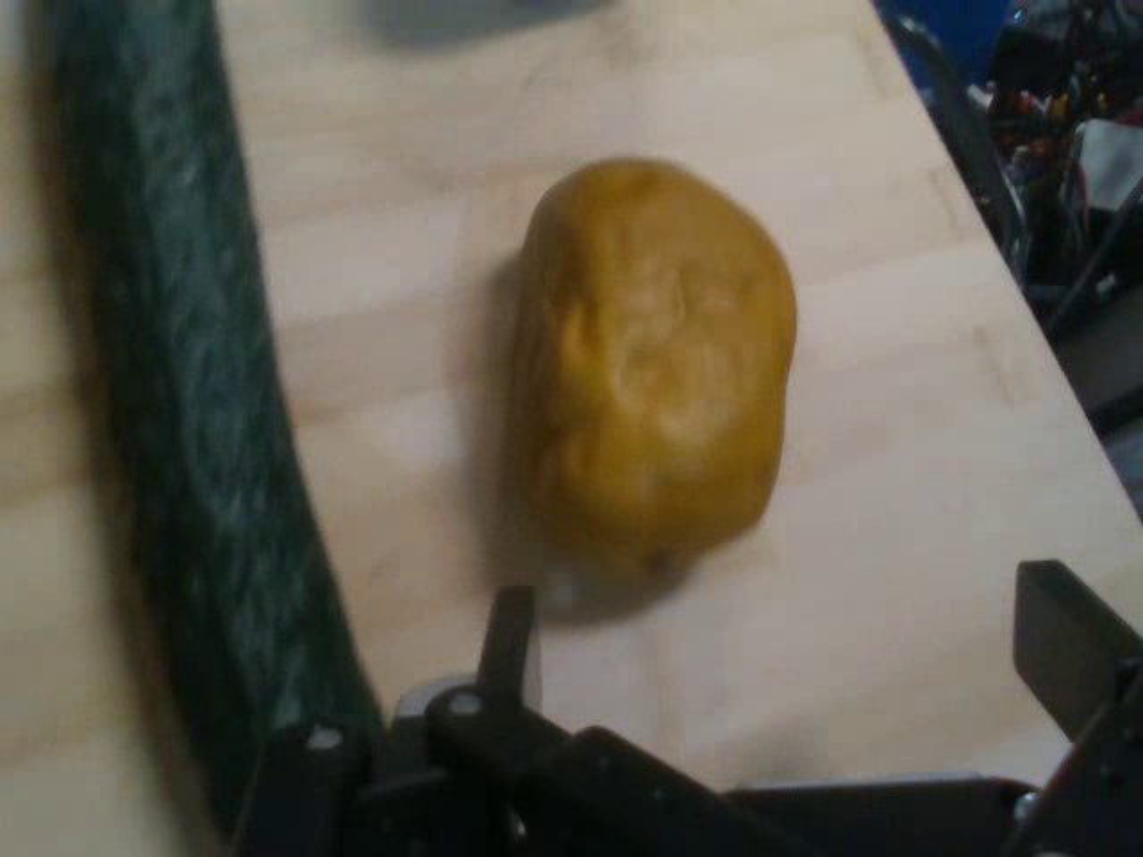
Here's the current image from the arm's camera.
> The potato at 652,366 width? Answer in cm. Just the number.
5.9
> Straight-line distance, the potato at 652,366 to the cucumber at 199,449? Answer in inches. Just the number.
3.5
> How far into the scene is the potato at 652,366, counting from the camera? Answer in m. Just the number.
0.214
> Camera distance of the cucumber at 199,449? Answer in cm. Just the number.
20.7
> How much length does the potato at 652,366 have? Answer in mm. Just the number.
96
